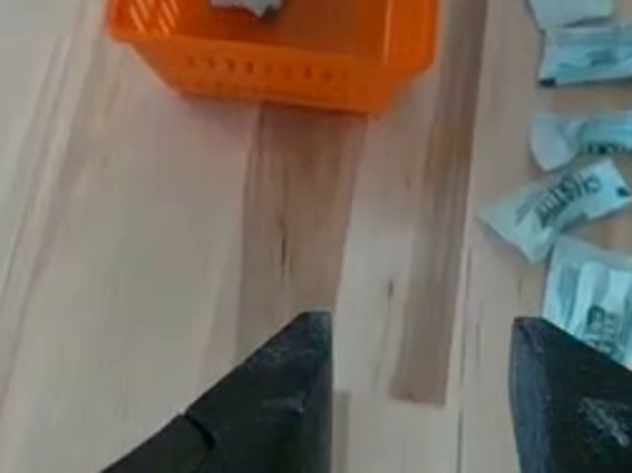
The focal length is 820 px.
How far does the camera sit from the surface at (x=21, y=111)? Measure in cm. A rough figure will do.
I'd say 33 cm.
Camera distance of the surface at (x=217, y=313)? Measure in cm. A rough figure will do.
The depth is 30 cm.
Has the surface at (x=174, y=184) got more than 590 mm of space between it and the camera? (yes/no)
no
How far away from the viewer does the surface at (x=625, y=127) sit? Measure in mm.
About 317 mm from the camera.
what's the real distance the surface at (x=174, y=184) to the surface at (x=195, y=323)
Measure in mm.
The distance is about 56 mm.
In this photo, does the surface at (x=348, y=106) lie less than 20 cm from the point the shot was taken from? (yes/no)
no
